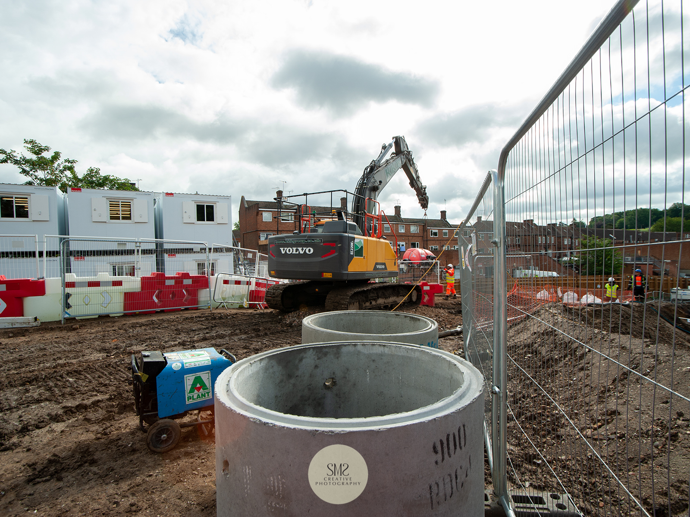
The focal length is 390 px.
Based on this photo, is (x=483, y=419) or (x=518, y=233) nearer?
(x=483, y=419)

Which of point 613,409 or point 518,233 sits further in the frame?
point 613,409

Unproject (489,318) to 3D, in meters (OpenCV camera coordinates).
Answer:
(1.15, 0.48, 3.11)

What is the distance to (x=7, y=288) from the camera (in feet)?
28.8

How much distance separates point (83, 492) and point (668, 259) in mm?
3848

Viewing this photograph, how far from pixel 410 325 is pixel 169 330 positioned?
5.96 m

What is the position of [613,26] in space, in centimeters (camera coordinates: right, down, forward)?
(99, -86, 146)

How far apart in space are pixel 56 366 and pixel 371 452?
6.19 m

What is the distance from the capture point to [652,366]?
8.71ft

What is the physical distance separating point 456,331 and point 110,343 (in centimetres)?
673

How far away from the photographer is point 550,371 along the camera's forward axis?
3.13 m

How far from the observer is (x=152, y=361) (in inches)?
135

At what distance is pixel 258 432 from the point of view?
1578 millimetres

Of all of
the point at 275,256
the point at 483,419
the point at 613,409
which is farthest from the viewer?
the point at 275,256

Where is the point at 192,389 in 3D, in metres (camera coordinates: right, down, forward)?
(-1.42, 1.22, 3.57)

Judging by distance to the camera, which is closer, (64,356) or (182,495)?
(182,495)

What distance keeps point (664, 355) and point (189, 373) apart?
369cm

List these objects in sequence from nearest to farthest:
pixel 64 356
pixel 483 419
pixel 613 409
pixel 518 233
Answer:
pixel 483 419 < pixel 518 233 < pixel 613 409 < pixel 64 356

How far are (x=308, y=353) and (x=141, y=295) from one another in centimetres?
914

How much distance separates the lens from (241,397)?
5.93ft

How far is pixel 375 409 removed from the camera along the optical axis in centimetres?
305

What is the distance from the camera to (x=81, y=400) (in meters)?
4.53

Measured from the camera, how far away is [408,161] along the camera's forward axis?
44.0ft
